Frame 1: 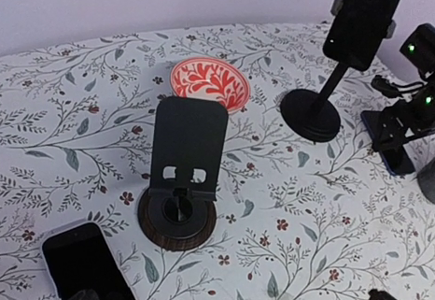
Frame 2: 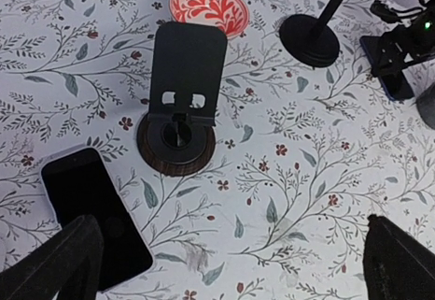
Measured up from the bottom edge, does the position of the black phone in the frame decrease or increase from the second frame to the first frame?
Decrease.
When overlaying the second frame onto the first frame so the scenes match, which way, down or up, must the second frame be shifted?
Down.
